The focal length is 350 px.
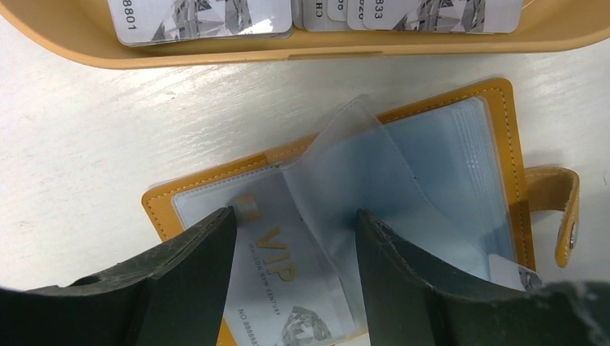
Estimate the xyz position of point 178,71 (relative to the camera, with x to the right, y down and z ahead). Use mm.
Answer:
(-49, -40, 137)

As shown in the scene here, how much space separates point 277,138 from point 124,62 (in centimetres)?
6.3

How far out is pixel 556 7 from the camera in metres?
0.118

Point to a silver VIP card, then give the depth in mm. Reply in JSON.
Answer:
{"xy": [283, 285], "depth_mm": 160}

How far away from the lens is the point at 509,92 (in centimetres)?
13.5

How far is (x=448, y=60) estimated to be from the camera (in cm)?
13.3

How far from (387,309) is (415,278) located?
16 mm

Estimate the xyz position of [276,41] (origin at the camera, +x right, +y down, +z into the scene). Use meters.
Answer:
(-0.010, -0.044, 0.117)

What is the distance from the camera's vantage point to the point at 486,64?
0.133 m

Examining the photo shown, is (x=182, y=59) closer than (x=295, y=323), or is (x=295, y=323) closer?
(x=182, y=59)

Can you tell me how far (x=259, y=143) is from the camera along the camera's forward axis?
0.478 feet

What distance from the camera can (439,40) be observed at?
12.4 centimetres

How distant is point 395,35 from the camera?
0.125 metres

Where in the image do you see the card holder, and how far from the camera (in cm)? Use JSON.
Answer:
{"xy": [510, 139], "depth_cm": 14.1}

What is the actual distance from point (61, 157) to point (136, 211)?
3.8 cm

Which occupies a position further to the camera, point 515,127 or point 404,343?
point 515,127

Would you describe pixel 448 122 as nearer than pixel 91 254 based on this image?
Yes

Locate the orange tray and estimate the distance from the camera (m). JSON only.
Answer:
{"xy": [56, 33], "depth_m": 0.098}

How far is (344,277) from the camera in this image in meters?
0.157

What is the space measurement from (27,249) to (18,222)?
14 mm
